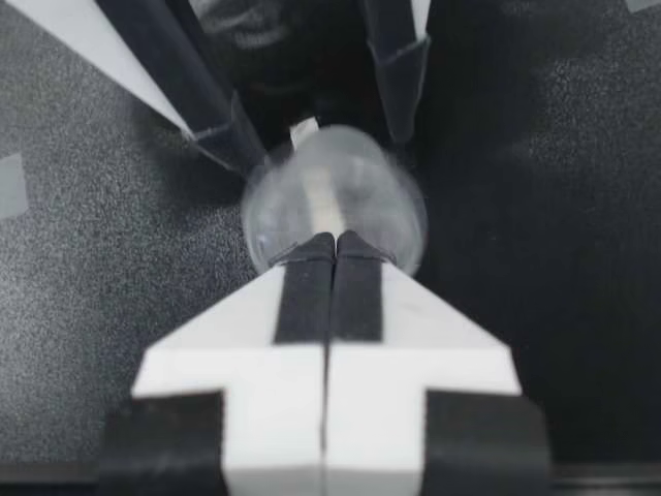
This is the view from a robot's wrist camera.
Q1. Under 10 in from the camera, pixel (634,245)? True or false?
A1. true

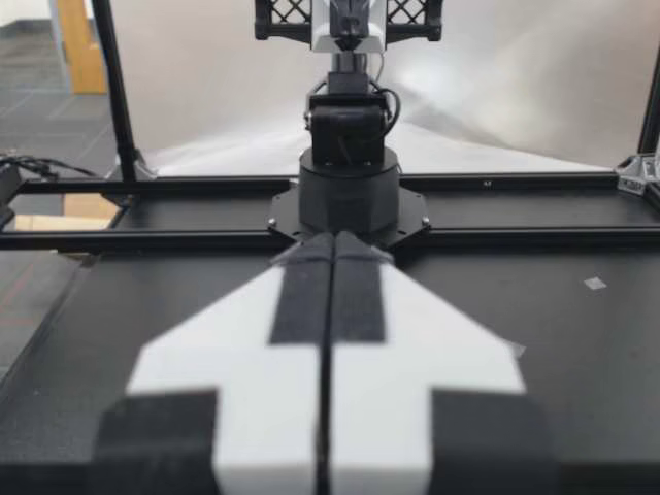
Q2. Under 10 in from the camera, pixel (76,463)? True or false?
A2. false

